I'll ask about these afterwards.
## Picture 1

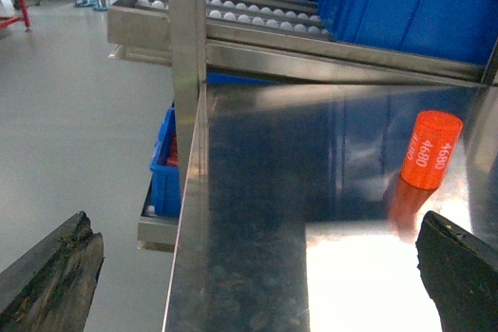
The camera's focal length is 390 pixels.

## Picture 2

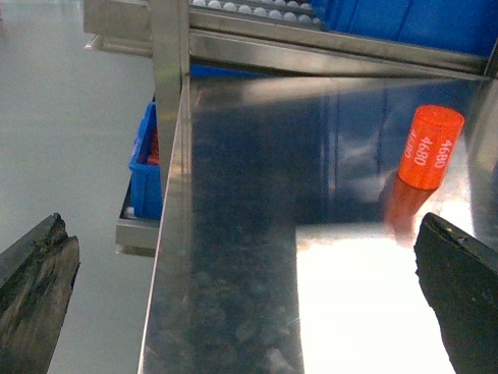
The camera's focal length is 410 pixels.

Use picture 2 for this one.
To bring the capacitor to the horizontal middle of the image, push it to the left.
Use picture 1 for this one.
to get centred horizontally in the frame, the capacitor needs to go left.
